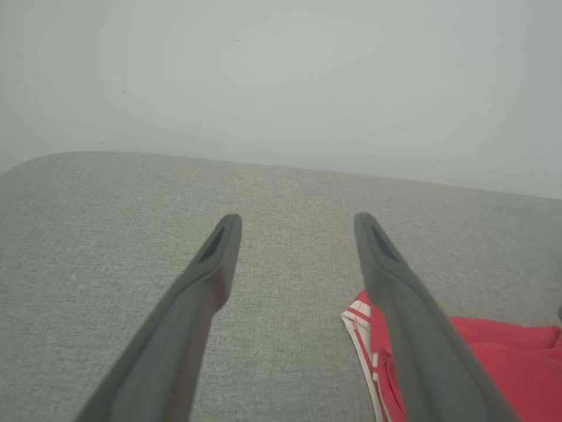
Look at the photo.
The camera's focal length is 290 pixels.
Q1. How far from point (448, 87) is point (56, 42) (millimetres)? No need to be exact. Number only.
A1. 746

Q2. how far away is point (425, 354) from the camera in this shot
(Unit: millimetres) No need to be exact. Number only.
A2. 57

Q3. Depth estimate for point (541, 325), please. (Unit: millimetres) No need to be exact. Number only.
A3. 245

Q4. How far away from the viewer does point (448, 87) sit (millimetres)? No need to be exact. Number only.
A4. 550

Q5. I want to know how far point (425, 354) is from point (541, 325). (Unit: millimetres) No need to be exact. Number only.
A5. 296

